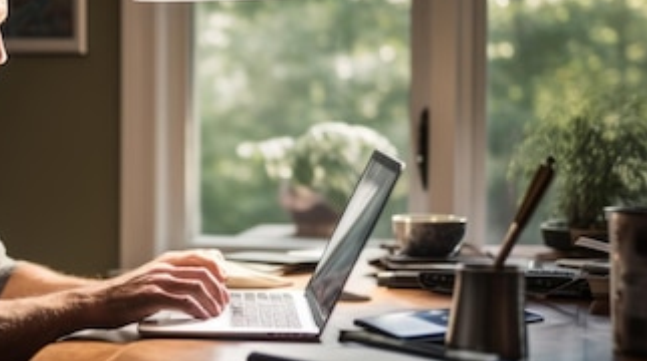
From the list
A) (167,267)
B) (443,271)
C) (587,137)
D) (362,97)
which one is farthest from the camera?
(362,97)

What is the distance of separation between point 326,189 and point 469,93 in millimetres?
456

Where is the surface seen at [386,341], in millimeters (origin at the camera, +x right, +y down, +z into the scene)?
(79, 203, 1619)

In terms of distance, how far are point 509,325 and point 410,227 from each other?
881 mm

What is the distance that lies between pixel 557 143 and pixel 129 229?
3.85 feet

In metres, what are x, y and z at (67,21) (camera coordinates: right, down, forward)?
(-0.69, -0.43, 3.39)

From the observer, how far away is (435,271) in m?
2.21

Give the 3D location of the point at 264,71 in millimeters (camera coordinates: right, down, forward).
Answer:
(-159, -294, 3408)

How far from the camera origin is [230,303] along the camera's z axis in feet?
6.45

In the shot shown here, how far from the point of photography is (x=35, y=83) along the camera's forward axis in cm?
345

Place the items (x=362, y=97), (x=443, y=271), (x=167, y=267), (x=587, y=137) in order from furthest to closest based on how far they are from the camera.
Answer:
(x=362, y=97) → (x=587, y=137) → (x=443, y=271) → (x=167, y=267)

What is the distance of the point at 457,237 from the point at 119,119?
130 cm

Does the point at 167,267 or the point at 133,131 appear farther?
the point at 133,131

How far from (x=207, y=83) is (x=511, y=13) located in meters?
0.82

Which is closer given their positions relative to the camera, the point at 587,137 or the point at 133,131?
the point at 587,137

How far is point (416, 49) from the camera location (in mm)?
3227

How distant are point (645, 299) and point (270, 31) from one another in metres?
1.97

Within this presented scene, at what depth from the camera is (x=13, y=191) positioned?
3500mm

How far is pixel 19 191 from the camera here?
3.50m

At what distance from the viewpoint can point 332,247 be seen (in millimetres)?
2088

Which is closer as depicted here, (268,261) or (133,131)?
(268,261)

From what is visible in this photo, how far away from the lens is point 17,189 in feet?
11.5

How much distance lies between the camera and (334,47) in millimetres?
3359
